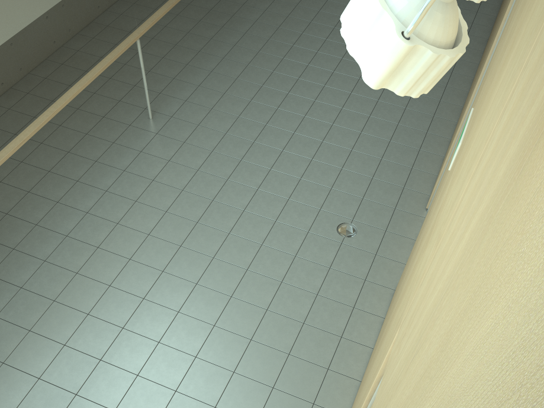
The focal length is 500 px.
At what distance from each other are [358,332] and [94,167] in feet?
10.1

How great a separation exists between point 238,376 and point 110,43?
488 cm

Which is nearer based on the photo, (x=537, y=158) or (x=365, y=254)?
(x=537, y=158)

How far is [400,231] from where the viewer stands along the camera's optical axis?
4.80m

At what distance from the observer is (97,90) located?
6.19 m

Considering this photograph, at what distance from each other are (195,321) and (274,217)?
4.49ft

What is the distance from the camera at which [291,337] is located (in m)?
3.87

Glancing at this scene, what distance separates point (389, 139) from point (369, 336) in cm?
256

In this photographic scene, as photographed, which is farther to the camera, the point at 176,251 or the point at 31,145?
the point at 31,145

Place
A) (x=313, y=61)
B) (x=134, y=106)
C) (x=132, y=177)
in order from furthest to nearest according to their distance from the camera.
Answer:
(x=313, y=61), (x=134, y=106), (x=132, y=177)

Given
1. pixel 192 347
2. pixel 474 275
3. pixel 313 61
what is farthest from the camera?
pixel 313 61

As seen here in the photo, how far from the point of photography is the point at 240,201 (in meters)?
4.99

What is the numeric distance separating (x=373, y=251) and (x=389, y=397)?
12.2 ft

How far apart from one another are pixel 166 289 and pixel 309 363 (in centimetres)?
135

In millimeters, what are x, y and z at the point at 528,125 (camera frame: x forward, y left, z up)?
(647, -299, 86)

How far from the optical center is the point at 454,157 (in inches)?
101

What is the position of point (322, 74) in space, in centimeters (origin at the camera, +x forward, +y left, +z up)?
(665, -59, 144)

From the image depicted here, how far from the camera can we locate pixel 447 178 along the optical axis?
256 cm

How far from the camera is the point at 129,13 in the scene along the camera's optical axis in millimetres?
7473

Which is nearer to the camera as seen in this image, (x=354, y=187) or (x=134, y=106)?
(x=354, y=187)

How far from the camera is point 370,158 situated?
18.2ft

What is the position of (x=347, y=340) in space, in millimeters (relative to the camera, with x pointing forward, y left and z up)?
(3874, -606, -1049)

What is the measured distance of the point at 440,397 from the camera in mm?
456
